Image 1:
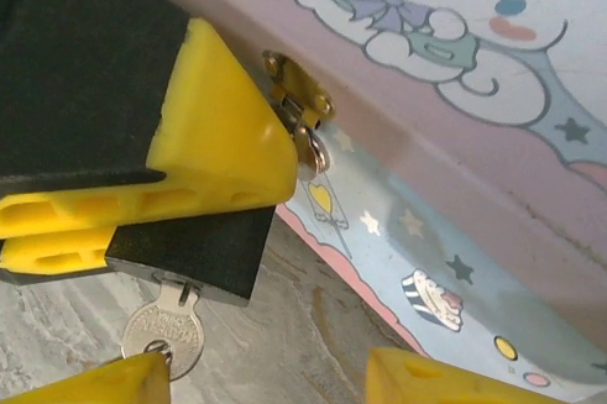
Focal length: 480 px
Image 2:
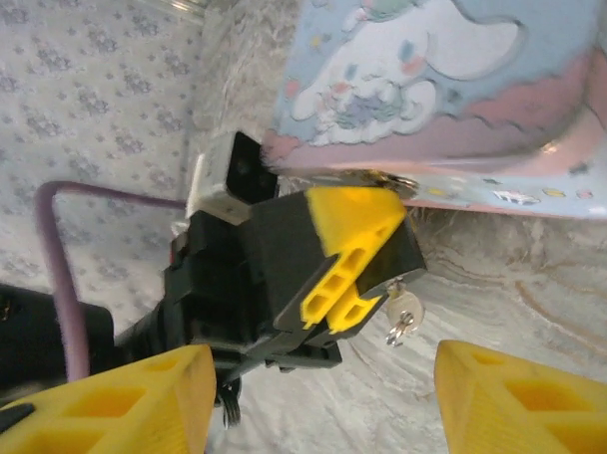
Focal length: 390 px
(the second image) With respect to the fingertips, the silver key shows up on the right side of the frame.
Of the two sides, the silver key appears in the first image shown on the left.
